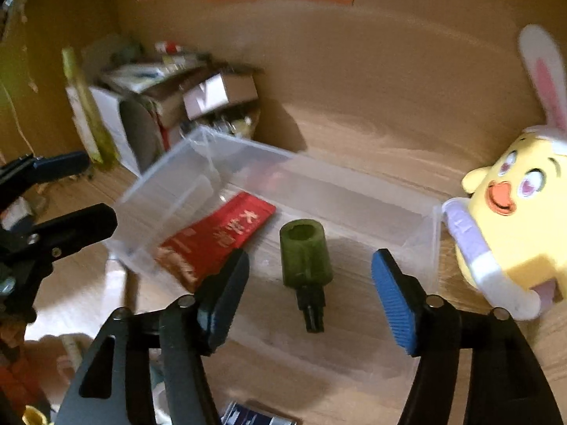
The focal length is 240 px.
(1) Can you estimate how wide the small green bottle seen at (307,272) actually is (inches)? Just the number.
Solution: 1.6
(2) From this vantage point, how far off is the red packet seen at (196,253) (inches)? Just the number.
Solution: 7.7
